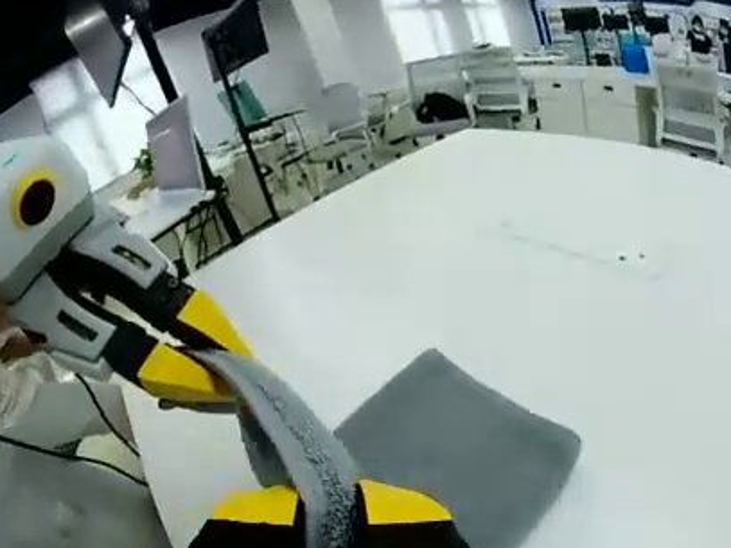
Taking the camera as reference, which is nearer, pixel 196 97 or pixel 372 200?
pixel 372 200

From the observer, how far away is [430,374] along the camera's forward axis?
362 mm

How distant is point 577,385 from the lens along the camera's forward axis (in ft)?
0.995

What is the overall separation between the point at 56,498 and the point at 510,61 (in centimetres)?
315.9

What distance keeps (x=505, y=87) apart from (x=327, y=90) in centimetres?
176.0

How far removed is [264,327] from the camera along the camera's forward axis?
513 mm

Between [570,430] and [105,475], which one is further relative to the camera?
[105,475]

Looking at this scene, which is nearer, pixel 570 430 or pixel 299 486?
pixel 299 486

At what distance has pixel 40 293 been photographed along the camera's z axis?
14.2cm

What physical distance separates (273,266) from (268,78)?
4.665 m

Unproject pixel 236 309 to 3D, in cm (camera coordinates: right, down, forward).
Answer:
(-20.4, 5.5, 57.9)

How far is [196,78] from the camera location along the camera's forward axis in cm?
410.5

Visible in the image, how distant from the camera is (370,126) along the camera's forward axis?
144.46 inches

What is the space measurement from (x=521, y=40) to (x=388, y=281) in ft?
24.399

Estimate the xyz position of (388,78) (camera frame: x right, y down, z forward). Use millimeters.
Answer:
(352, -2476, 4373)

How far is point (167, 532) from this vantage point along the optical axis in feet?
0.847

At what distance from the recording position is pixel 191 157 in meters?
0.785
